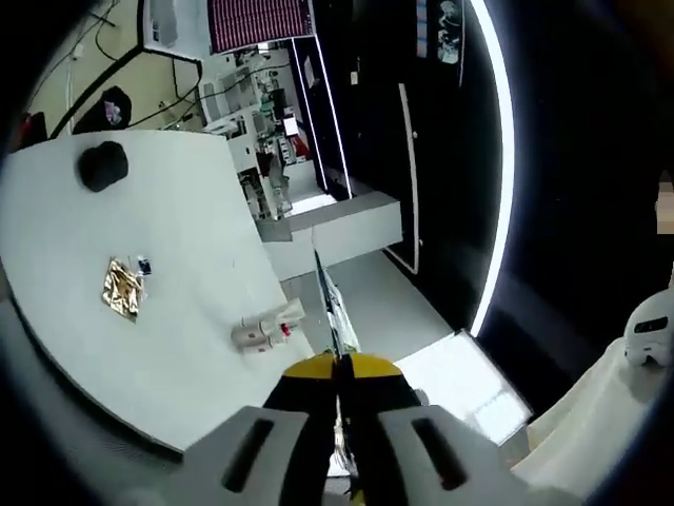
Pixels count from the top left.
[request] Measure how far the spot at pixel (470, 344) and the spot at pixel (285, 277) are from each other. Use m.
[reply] 2.92 metres
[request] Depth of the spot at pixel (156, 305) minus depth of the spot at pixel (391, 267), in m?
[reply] -3.96 metres
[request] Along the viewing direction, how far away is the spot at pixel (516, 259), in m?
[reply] 1.74 metres
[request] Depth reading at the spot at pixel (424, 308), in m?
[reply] 3.31 metres
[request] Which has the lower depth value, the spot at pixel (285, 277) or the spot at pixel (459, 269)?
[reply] the spot at pixel (459, 269)
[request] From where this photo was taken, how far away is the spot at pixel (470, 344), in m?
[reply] 2.57 metres
